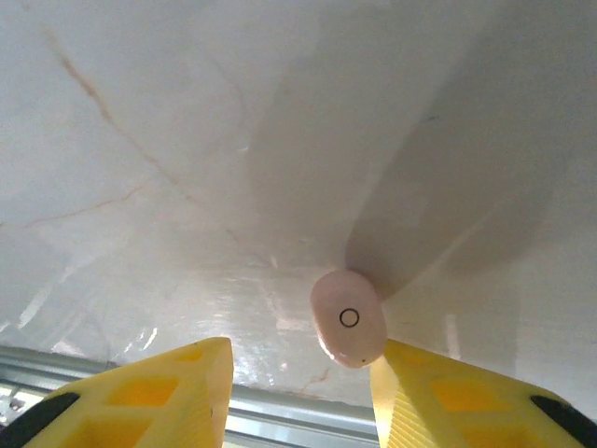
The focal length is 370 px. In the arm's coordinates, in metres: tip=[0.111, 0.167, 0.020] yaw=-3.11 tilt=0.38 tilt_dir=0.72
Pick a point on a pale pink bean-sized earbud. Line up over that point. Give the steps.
Pale pink bean-sized earbud: at (347, 320)
Going straight down, the gripper lands at: (313, 319)
Gap right in the picture ≈ 0.011 m
Gap up in the picture ≈ 0.020 m
Picture right, in the arm's axes = (cos(yaw), sin(yaw)) = (cos(-3.11), sin(-3.11)) = (-1.000, -0.032)
Picture up, in the arm's axes = (-sin(yaw), cos(yaw)) = (0.032, -1.000)
Move = gap right × picture right + gap up × picture up = 0.011 × (-1.000, -0.032) + 0.020 × (0.032, -1.000) = (-0.010, -0.020) m
New position = tip + move = (0.111, 0.167) + (-0.010, -0.020) = (0.101, 0.147) m
Distance to move = √((-0.010)² + (-0.020)²) = 0.022 m
Already lined up (within 0.02 m)? 0.022 ≥ 0.02, so no
